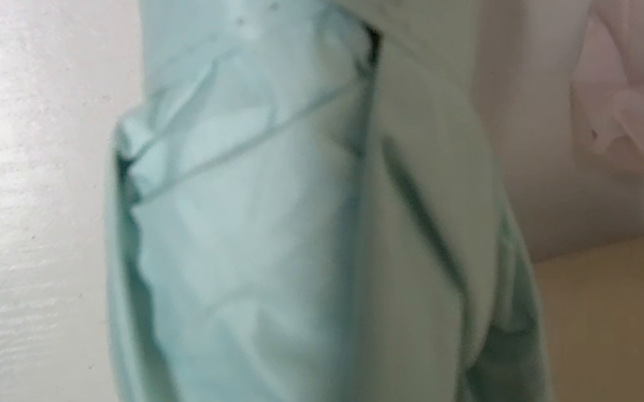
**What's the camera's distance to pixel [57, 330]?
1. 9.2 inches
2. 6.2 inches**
2

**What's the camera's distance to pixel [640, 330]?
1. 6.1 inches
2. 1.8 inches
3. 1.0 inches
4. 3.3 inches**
1

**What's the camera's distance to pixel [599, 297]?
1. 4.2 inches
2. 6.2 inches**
2

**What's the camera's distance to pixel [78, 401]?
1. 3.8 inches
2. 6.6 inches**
2

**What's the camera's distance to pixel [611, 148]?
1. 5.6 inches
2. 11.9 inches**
1

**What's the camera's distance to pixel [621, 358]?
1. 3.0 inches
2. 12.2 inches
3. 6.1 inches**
3

